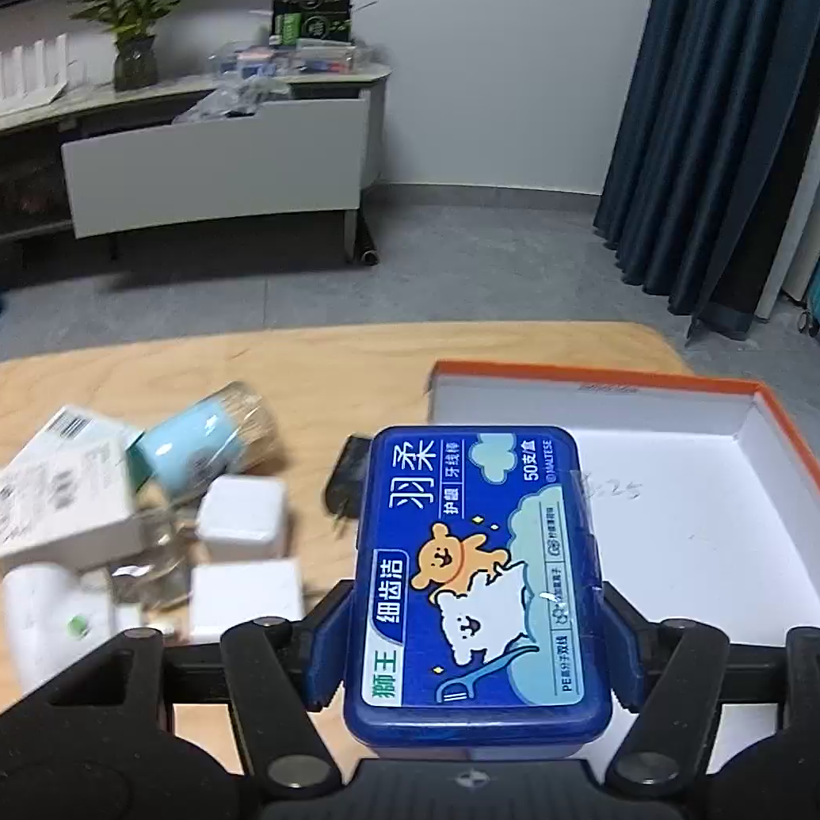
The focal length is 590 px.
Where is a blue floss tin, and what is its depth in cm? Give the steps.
Position in the image: (476, 606)
Edge pixels: (353, 591), (600, 591)
Size in pixels = 600 - 353 = 247 px
Actual size ≈ 5.7 cm
Depth = focal length × actual size / size in pixels = 590 × 5.7 / 247 = 13.6 cm
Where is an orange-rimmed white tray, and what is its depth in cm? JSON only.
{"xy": [718, 517], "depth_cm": 34.8}
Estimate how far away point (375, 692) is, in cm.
11.6
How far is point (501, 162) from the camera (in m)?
1.579
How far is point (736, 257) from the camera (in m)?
1.169
